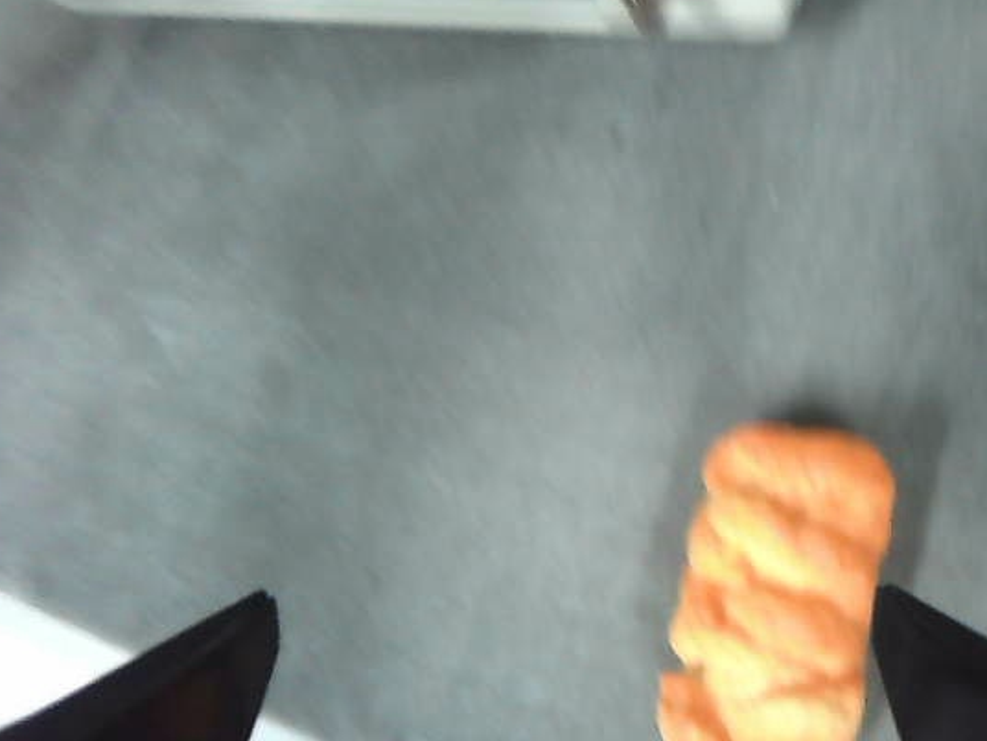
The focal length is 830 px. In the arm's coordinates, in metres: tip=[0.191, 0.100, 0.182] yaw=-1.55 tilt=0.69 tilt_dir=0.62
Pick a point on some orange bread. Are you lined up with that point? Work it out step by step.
Orange bread: at (779, 609)
Going straight down, the gripper lands at: (762, 596)
Error right in the image: about 0.005 m
Error up in the image: about -0.003 m
Image right, in the arm's axes = (cos(yaw), sin(yaw)) = (cos(-1.55), sin(-1.55)) = (0.021, -1.000)
Image up, in the arm's axes = (-sin(yaw), cos(yaw)) = (1.000, 0.021)
Move = error right * image right + error up * image up = 0.005 * (0.021, -1.000) + (-0.003) * (1.000, 0.021) = (-0.003, -0.005) m
Target = tip + move = (0.191, 0.100) + (-0.003, -0.005) = (0.188, 0.095) m
Length of the move = sqrt((-0.003)^2 + (-0.005)^2) = 0.006 m
Lined up (within 0.02 m)? 0.006 < 0.02, so yes
